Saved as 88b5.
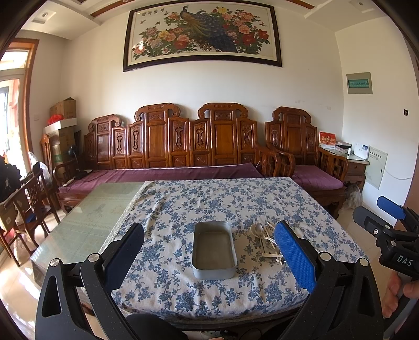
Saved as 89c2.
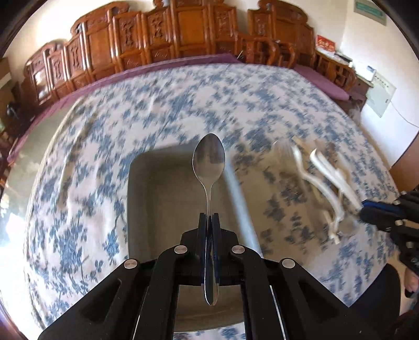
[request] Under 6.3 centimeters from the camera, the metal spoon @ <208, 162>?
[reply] no
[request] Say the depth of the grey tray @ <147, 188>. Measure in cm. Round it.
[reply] 22 centimeters
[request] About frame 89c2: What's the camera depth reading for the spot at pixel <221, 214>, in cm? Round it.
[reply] 21 centimeters
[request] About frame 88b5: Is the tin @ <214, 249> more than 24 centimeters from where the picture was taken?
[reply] yes
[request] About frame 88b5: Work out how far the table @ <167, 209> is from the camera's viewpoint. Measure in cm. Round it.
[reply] 73 centimeters
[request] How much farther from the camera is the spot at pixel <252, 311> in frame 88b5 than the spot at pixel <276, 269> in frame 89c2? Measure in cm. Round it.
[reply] 23 centimeters
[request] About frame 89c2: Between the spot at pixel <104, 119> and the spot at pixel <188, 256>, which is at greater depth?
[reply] the spot at pixel <104, 119>
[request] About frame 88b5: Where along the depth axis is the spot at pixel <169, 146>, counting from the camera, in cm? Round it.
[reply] 163 centimeters
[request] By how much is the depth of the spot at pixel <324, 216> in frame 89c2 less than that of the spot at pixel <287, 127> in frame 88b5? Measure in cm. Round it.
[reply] 140 centimeters
